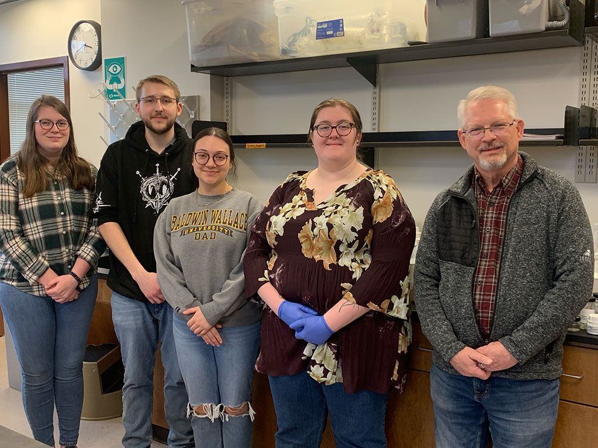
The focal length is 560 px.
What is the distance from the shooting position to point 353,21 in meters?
2.53

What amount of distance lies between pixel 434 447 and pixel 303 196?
1.02 meters

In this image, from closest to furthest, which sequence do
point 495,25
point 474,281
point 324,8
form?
point 474,281 → point 495,25 → point 324,8

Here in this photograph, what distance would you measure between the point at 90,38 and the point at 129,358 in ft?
9.66

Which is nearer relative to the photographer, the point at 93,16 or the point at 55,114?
the point at 55,114

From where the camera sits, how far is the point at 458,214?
5.46ft

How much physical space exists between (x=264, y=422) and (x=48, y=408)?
0.88m

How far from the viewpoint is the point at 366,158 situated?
2766 millimetres

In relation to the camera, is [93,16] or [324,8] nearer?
[324,8]

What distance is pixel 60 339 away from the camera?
2.28 meters

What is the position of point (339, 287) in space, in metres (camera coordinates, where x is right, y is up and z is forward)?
(0.12, -0.20, 1.73)

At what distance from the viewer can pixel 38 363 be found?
2.22m

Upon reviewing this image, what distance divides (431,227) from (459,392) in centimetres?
49

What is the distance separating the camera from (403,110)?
9.12ft

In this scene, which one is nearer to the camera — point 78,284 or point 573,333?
point 573,333

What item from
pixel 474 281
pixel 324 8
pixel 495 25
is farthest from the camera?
pixel 324 8

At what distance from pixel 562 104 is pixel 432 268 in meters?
1.17

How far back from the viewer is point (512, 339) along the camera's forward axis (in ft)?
4.97

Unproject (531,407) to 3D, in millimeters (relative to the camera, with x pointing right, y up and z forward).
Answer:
(648, -512, 1560)

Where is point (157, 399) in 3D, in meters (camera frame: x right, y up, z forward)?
(-0.69, -0.85, 2.73)

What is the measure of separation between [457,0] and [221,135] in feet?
3.52

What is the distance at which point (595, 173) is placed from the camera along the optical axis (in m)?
2.32

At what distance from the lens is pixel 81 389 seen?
2377 mm
